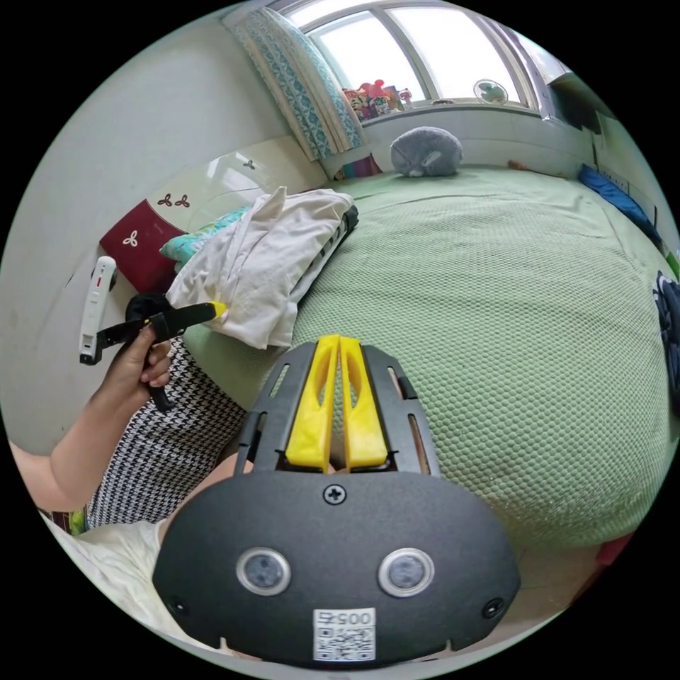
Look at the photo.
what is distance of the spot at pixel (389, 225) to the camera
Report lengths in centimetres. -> That's 49.1 cm.
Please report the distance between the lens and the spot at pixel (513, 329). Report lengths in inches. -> It's about 7.6 in away.
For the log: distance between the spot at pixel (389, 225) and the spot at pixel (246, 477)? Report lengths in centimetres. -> My estimate is 59.9 cm.
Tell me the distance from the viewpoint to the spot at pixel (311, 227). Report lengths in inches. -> Approximately 14.5 in.
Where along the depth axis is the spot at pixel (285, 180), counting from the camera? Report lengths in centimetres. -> Somewhere near 123.6 cm.
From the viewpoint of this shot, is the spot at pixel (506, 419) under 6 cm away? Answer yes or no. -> No.
